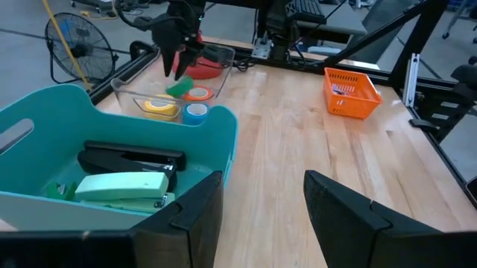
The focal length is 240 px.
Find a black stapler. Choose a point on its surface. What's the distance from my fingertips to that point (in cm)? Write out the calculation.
Where the fingertips would meet: at (262, 178), depth ≈ 11.0 cm
Black stapler: at (106, 157), depth ≈ 35.2 cm
Ahead = object depth - fingertip depth = 35.2 - 11.0 = 24.2 cm
Right of the fingertips ≈ -20.6 cm
Down from the fingertips ≈ 1.2 cm
Distance = sqrt(ahead^2 + right^2 + down^2) = sqrt(24.2^2 + (-20.6)^2 + 1.2^2) = 31.8 cm
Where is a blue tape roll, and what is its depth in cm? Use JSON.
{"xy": [194, 115], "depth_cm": 46.3}
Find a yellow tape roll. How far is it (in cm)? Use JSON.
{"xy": [159, 108], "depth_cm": 38.2}
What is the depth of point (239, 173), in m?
0.401
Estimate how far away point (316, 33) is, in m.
0.981
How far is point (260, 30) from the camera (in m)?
0.884
